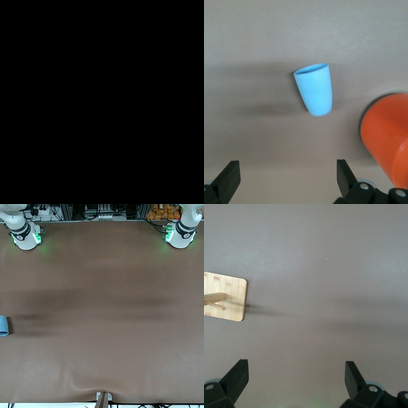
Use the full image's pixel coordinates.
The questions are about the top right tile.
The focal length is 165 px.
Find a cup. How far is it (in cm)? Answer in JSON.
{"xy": [315, 89], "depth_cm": 34.2}
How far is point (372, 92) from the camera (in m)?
0.40
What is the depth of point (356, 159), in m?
0.46
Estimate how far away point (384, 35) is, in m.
0.36
